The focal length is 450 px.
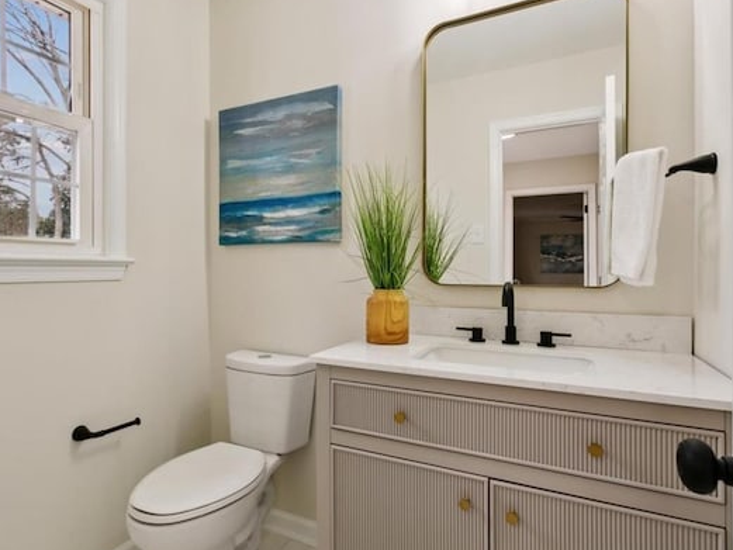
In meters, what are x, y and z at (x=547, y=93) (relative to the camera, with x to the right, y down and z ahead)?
(0.62, -0.62, 1.61)

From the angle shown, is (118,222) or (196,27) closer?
(118,222)

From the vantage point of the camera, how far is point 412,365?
1301 mm

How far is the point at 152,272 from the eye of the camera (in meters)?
1.95

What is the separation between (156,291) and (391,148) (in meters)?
1.20

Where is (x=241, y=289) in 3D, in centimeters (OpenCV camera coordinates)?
(-61, 7, 217)

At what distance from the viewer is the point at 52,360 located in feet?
5.09

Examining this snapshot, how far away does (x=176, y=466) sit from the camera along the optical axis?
5.29 feet

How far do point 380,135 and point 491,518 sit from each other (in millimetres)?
1414

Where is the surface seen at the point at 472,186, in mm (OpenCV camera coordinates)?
(389, -330, 1727)

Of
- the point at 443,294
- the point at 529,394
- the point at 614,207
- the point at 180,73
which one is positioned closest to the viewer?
the point at 529,394

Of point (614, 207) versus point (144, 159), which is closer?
point (614, 207)

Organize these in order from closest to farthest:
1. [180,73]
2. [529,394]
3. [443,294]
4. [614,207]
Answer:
[529,394], [614,207], [443,294], [180,73]

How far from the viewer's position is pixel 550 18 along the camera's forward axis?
1.61 m

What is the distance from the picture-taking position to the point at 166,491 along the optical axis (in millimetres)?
1427

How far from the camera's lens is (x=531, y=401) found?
1.15 meters

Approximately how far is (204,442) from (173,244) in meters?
0.99

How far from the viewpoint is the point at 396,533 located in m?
1.32

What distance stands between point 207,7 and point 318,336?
175 centimetres

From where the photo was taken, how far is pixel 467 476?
1226 mm

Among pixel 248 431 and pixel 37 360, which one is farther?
pixel 248 431

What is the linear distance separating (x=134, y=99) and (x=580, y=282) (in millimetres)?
1888

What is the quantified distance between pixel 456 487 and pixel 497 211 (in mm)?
951
